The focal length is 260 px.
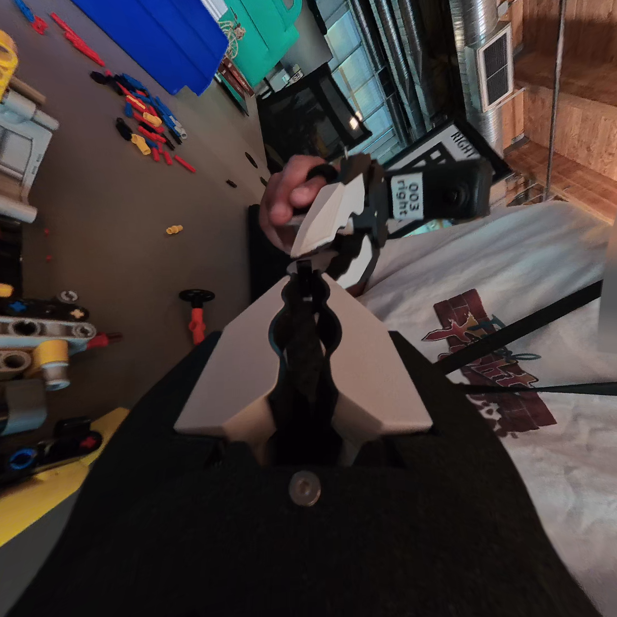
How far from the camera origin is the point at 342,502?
4.8 centimetres

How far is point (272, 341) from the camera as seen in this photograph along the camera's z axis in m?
0.091

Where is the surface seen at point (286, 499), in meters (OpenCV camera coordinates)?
(-0.004, 0.036, 0.048)

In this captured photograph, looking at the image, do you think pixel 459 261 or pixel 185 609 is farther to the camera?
pixel 459 261

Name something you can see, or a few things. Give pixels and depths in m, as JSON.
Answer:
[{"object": "black wheel", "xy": [197, 296], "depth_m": 0.178}, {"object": "partly built Lego chassis", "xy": [36, 334], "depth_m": 0.088}, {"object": "blue bin", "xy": [156, 36], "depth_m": 0.294}]

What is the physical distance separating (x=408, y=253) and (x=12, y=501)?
1.308 feet

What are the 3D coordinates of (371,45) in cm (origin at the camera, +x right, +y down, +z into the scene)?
(119.5, -497.8, 489.9)

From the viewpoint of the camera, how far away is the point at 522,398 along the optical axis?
0.740 feet

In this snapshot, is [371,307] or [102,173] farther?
[371,307]

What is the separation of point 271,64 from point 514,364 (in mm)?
1354

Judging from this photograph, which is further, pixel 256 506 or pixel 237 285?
pixel 237 285

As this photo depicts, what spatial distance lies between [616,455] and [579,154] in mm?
4702

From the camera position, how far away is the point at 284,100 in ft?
3.912

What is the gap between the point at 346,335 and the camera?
93mm

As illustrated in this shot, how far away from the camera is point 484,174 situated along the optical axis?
0.193 metres

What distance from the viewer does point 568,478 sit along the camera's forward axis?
193 mm

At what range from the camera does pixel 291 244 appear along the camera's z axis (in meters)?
0.247

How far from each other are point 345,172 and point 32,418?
18.8 centimetres
